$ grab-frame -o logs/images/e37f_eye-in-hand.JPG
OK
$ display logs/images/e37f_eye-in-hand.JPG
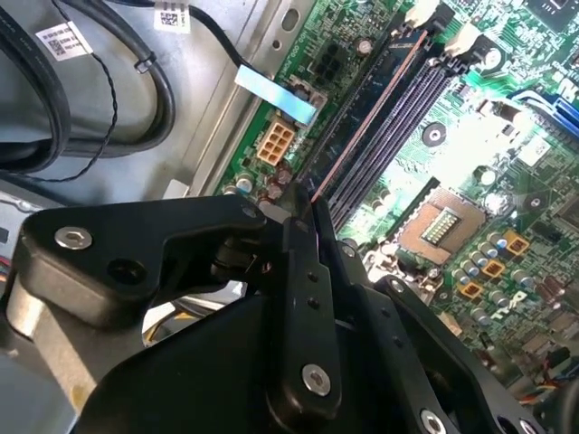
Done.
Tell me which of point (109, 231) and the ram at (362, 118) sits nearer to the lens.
point (109, 231)
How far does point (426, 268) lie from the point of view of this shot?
21.0 cm
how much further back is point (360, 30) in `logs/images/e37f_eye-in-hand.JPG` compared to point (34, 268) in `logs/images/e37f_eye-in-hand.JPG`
8.4 cm
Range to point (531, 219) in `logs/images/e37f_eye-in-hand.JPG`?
19.9 cm
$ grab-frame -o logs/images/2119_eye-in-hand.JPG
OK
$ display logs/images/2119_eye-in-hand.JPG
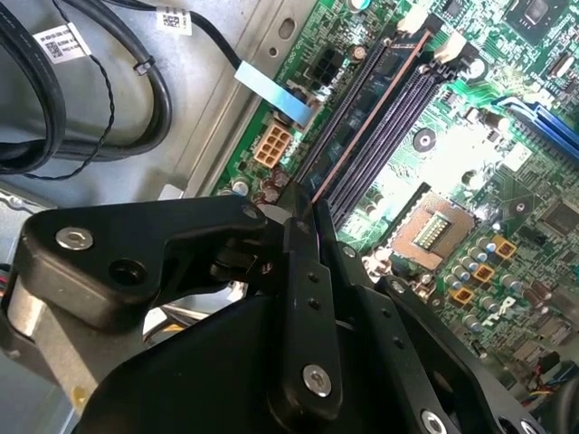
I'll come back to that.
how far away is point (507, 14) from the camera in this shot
16.0 cm
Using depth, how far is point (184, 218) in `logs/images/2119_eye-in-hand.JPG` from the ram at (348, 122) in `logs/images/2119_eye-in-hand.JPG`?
10.3 cm
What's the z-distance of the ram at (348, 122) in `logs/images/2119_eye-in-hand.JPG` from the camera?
16.7 cm
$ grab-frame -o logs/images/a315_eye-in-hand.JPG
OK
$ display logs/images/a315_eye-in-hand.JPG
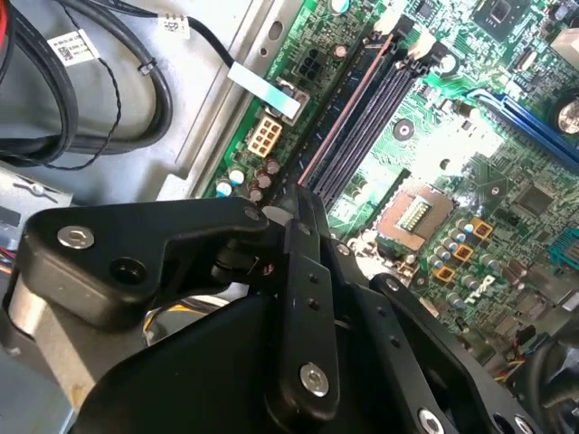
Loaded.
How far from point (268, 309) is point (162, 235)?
3.0 cm
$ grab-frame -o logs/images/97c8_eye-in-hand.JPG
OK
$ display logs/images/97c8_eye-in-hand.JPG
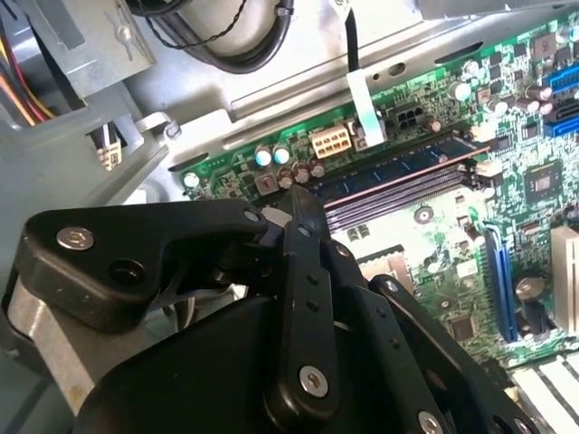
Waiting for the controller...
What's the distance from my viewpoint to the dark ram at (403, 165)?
17.7 cm
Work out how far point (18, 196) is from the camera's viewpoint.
9.2 cm
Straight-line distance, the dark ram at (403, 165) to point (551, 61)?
9.3 cm
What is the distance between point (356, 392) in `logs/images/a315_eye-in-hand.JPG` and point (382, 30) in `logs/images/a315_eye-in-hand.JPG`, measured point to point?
15.1 cm
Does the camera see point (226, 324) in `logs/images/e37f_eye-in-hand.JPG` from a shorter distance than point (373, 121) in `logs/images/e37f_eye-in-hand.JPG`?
yep
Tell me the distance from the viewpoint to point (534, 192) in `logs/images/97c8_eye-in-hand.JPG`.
21.2 cm
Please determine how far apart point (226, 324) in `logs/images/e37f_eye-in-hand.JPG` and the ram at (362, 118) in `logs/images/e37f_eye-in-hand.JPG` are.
11.5 cm
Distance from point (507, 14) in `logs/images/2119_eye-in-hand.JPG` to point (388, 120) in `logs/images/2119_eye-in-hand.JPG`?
7.0 cm
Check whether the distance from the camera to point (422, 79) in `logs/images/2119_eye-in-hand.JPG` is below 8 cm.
nope
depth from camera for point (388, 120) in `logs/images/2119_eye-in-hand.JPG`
16.8 cm
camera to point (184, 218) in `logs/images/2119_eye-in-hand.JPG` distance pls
9.2 cm
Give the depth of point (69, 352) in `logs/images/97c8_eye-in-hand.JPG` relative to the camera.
6.0 cm
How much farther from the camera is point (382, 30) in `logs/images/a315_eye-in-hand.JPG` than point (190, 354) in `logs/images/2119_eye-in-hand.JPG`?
9.4 cm
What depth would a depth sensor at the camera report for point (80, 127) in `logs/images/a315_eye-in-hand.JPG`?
18.8 cm
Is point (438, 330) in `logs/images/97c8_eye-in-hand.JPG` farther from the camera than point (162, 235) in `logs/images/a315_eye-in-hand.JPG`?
yep
